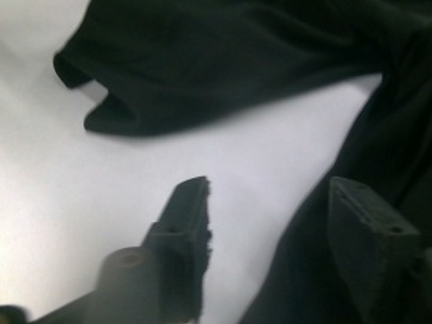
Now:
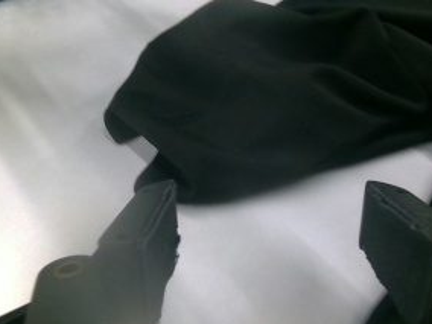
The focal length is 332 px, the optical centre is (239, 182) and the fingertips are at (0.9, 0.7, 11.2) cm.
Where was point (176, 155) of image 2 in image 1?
[125, 94]
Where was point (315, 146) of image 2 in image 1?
[250, 81]
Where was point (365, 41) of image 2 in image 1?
out of view
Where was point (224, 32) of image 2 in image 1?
out of view
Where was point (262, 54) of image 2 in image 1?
out of view
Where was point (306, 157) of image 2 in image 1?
[243, 91]
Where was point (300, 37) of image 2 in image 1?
out of view
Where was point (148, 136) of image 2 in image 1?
[100, 79]
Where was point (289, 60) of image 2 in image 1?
[227, 2]
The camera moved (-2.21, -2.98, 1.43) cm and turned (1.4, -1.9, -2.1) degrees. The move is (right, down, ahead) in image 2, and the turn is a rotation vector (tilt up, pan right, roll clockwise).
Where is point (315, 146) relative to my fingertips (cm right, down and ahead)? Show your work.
In image 1: (250, 81)
Lens distortion: small
Corrected for the turn = (250, 81) rotated by (-1.4, 1.9, 2.1) degrees = (264, 90)
Disparity in y = 90 - 146 = -56 px
Pixels from centre = 90 - 182 = -92 px
Depth = (focal length * move down - pixels from centre * move ahead) / disparity = (332 * (-2.98) - (-92) * 1.43) / (-56) = (-989.36 - (-131.56)) / (-56) = -857.8 / (-56) = 15.3 cm
Right of the camera = (x - centre x) * depth / focal length = (315 - 239) * 15.3 / 332 = 3.5 cm
Down from the camera = (y - centre y) * depth / focal length = (146 - 182) * 15.3 / 332 = -1.7 cm
Offset = (right, down, depth) - fingertips = (3.5, -1.7, 15.3) - (0.9, 0.7, 11.2) = (2.6, -2.4, 4.1) cm
Would closing now pinch that exact spot? no
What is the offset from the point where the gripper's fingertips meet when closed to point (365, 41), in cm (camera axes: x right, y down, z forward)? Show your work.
In image 1: out of view, so can't triangulate
Depth by eye ≈ 16.3 cm
Right of the camera = (x - centre x) * depth / focal length = (365 - 239) * 16.3 / 332 = 6.2 cm
Down from the camera = (y - centre y) * depth / focal length = (41 - 182) * 16.3 / 332 = -6.9 cm
Offset = (right, down, depth) - fingertips = (6.2, -6.9, 16.3) - (0.9, 0.7, 11.2) = (5.3, -7.6, 5.1) cm
Would closing now pinch that exact spot? no
